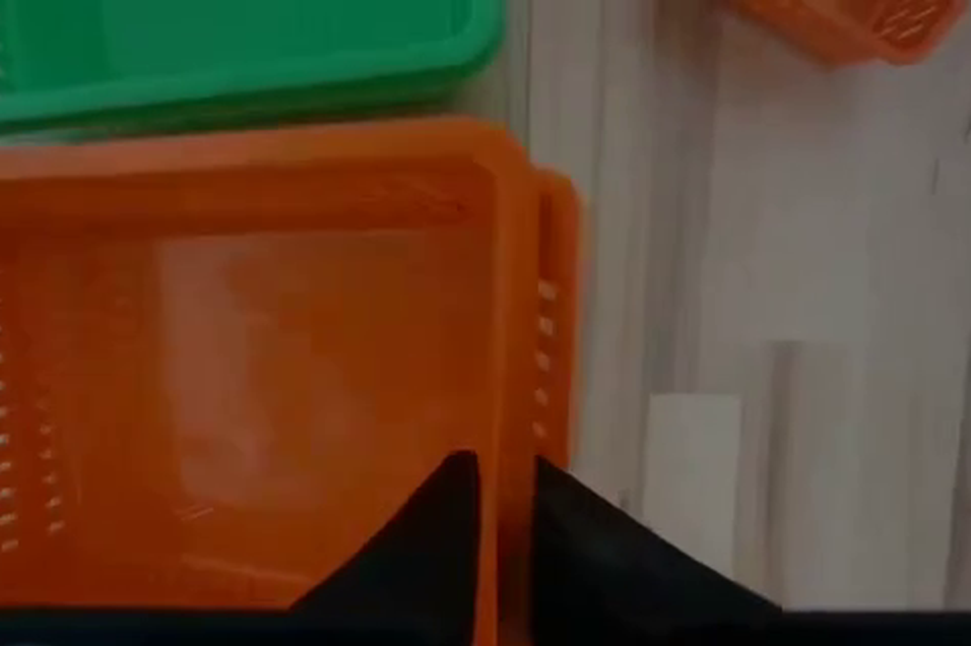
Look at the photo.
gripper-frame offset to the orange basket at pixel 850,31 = 13 centimeters right, 9 centimeters up, 16 centimeters forward
